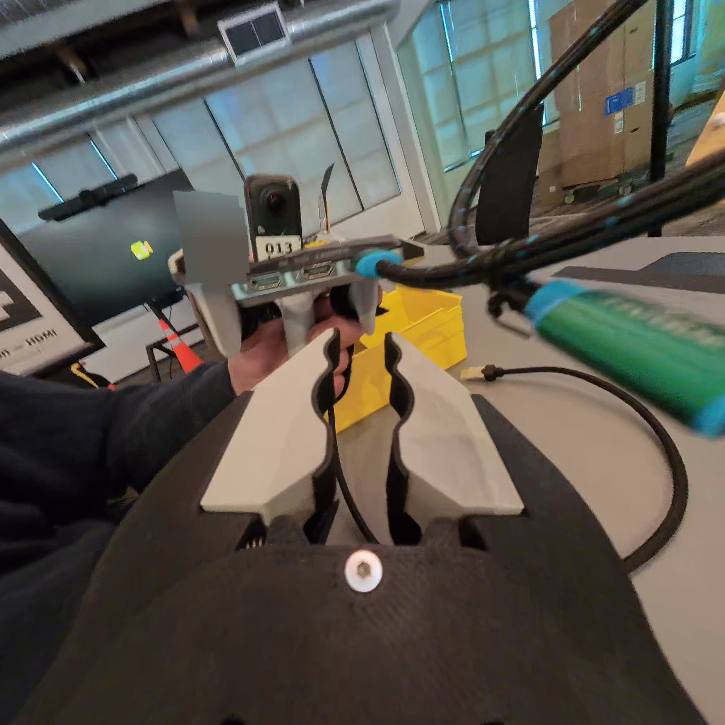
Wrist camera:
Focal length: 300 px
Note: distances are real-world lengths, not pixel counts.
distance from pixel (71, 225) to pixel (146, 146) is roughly 5.0 feet
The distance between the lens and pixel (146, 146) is 12.1 feet.
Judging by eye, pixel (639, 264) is 1.7 feet from the camera.
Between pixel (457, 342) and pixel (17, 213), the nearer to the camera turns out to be pixel (457, 342).
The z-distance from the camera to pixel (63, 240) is 9.6 feet.
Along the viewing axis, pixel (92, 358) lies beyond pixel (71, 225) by 3.3 feet.
